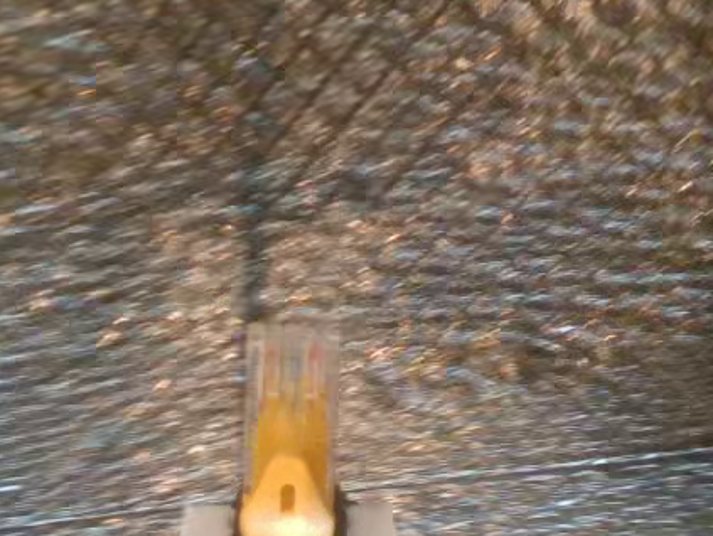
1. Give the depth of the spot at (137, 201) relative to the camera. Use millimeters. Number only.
227
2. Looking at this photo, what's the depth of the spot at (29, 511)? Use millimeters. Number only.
256
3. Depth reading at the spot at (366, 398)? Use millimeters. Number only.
254
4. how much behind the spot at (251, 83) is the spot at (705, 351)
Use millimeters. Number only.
41
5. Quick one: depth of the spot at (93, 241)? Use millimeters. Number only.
230
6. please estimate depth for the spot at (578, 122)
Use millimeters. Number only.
230
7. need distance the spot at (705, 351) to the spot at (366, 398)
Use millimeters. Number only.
84
